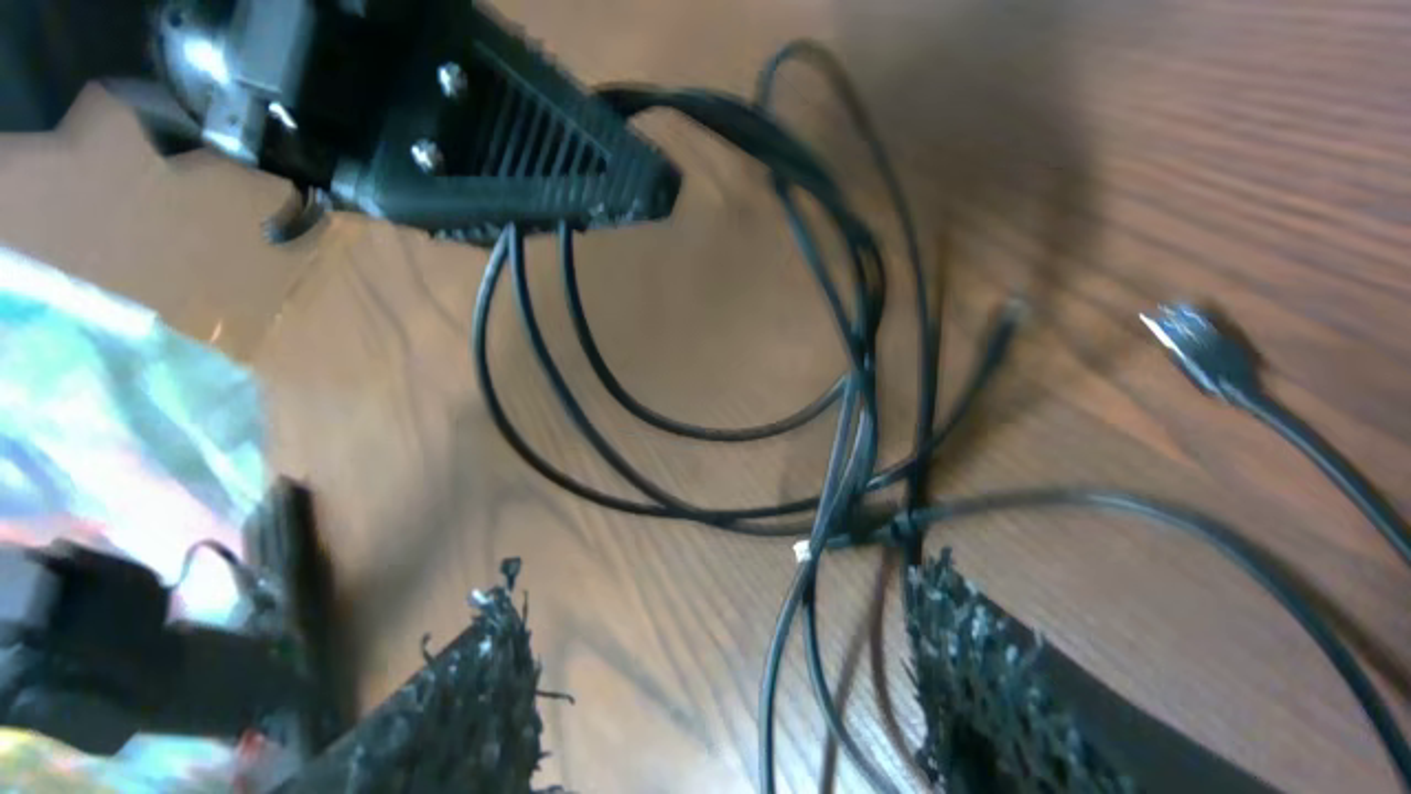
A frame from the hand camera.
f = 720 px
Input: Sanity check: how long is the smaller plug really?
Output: around 0.04 meters
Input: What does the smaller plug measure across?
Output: around 0.02 meters
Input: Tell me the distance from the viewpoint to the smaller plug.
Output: around 0.21 meters
